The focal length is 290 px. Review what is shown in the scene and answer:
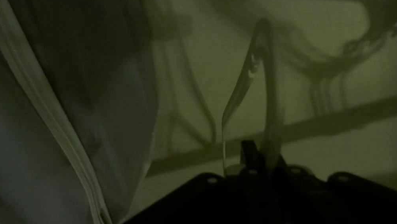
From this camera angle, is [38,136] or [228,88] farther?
[228,88]

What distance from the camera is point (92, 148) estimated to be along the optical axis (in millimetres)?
349

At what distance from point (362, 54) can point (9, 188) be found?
0.48m

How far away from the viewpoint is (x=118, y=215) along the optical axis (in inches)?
15.48

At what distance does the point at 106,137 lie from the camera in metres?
0.37

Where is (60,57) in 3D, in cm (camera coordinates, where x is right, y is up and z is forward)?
(-15.2, 6.0, 32.8)

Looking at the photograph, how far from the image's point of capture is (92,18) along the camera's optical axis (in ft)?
1.23

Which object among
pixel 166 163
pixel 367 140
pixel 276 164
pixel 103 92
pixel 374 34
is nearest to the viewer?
pixel 276 164

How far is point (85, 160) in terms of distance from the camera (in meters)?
0.33

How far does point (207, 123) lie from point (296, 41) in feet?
0.68

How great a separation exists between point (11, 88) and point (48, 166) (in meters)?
0.08

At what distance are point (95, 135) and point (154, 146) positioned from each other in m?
0.23

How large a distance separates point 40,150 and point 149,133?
0.725 ft

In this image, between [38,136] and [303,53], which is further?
[303,53]

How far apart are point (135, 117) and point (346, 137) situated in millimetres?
358

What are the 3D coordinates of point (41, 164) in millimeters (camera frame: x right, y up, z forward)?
(-153, -51, 287)

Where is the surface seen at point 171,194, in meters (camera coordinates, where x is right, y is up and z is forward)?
(-0.010, -0.031, 0.110)

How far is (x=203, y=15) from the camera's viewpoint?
0.46 metres

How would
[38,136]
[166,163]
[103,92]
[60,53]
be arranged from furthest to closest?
[166,163], [103,92], [60,53], [38,136]

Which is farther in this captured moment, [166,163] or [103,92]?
[166,163]

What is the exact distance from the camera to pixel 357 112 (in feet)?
1.57

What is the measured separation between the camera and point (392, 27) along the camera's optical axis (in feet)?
1.38

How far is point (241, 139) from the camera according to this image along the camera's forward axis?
0.54m
